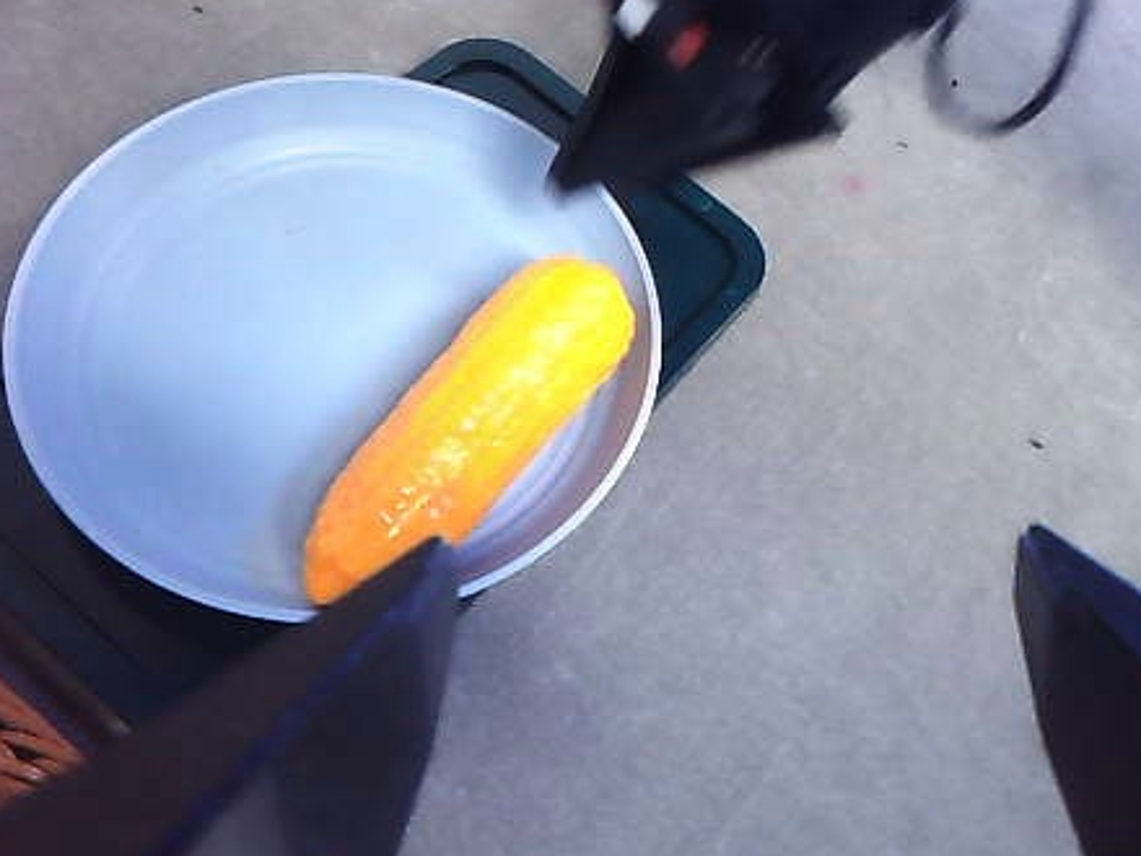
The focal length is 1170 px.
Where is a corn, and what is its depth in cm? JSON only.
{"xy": [470, 424], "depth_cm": 35.7}
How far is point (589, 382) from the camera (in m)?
0.39
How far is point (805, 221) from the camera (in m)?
0.50
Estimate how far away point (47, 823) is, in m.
0.07
